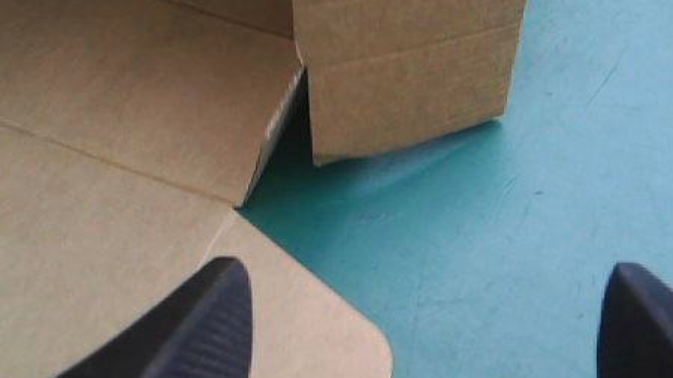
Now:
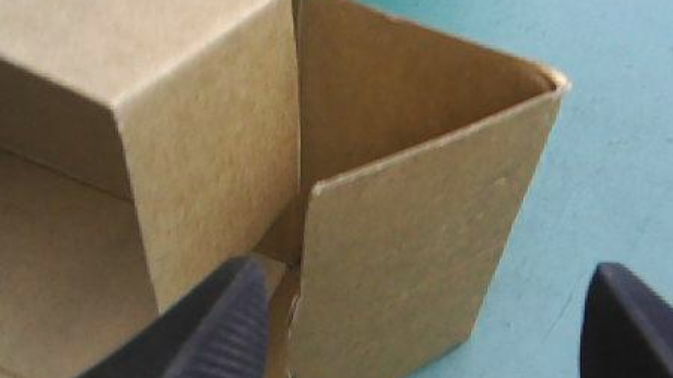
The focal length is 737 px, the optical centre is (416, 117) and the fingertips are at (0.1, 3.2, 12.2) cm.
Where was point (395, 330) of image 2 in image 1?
[413, 47]
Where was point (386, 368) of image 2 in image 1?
[408, 106]
